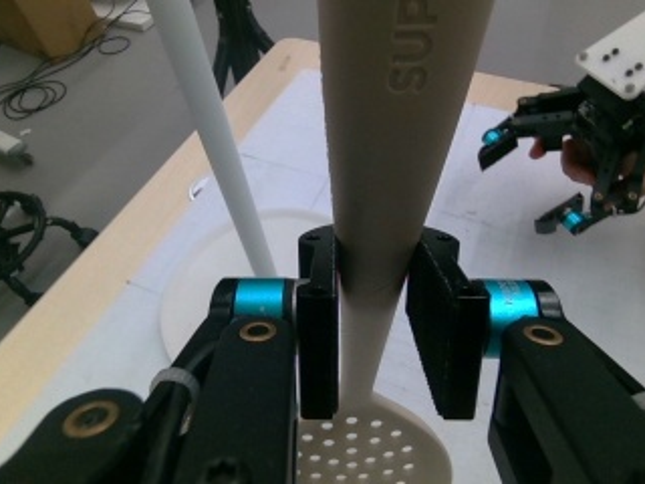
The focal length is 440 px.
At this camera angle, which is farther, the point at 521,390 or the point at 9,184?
the point at 9,184

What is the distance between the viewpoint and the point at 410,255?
0.351ft

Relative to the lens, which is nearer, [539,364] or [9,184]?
[539,364]

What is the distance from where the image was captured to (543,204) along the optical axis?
0.47 metres

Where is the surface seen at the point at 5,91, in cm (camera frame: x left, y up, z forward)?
(127.6, 60.4, 177.8)

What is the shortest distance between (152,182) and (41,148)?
132.6cm

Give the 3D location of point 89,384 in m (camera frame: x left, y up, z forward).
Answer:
(0.200, -0.122, 0.379)

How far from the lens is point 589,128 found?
352mm

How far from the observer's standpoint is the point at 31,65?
1.89m

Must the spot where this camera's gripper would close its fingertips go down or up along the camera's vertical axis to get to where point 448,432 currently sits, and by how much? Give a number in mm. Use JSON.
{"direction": "down", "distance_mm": 142}

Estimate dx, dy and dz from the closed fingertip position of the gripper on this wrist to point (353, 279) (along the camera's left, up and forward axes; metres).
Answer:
(0.004, -0.002, 0.002)

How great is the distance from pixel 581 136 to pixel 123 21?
7.127ft

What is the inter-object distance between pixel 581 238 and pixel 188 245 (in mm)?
407

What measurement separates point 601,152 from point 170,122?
153.2 cm

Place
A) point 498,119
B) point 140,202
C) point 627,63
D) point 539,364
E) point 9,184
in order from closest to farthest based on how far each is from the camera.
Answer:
point 539,364 < point 627,63 < point 140,202 < point 498,119 < point 9,184

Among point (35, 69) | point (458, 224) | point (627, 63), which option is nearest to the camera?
point (627, 63)

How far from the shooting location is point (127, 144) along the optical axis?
155.4 cm

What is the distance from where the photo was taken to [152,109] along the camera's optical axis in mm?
1658

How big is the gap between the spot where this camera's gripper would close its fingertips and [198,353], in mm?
53

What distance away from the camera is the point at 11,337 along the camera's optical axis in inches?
16.58

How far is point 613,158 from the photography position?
0.33 metres

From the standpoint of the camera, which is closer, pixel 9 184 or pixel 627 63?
pixel 627 63

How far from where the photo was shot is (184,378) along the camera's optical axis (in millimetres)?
67

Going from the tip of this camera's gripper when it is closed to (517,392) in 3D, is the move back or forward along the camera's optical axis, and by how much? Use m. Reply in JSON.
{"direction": "back", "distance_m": 0.048}

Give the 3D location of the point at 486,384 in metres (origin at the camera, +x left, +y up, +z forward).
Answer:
(-0.136, -0.118, 0.357)

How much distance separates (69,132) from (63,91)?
0.27 meters

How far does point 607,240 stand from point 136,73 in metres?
1.86
